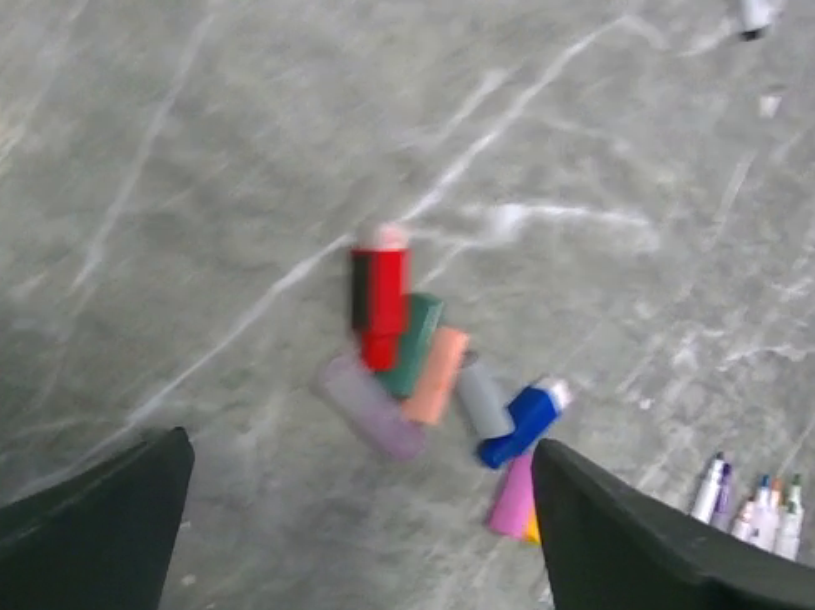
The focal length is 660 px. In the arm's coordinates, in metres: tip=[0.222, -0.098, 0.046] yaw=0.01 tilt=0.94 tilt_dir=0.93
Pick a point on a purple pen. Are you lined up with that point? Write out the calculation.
Purple pen: at (345, 384)
Spot straight below the gripper: (277, 417)
Offset right in the picture: about 0.021 m
Offset up in the picture: about 0.007 m
Picture right, in the arm's axes = (cos(yaw), sin(yaw)) = (cos(0.01), sin(0.01)) = (1.000, 0.010)
Picture up, in the arm's axes = (-sin(yaw), cos(yaw)) = (-0.010, 1.000)
Move = offset right * picture right + offset up * picture up = 0.021 * (1.000, 0.010) + 0.007 * (-0.010, 1.000) = (0.021, 0.007) m
Goal = tip + move = (0.222, -0.098) + (0.021, 0.007) = (0.243, -0.091) m
Distance to move = sqrt(0.021^2 + 0.007^2) = 0.022 m
Lined up (within 0.02 m)? 0.022 >= 0.02, so no
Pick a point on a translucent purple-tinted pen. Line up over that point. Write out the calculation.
Translucent purple-tinted pen: at (724, 505)
Spot straight below the gripper: (277, 417)
Offset right in the picture: about 0.266 m
Offset up in the picture: about -0.090 m
Picture right, in the arm's axes = (cos(yaw), sin(yaw)) = (cos(0.01), sin(0.01)) = (1.000, 0.010)
Picture up, in the arm's axes = (-sin(yaw), cos(yaw)) = (-0.010, 1.000)
Move = offset right * picture right + offset up * picture up = 0.266 * (1.000, 0.010) + (-0.090) * (-0.010, 1.000) = (0.267, -0.087) m
Goal = tip + move = (0.222, -0.098) + (0.267, -0.087) = (0.489, -0.185) m
Distance to move = sqrt(0.267^2 + (-0.087)^2) = 0.281 m
Lined up before the move (within 0.02 m)? 0.281 >= 0.02, so no
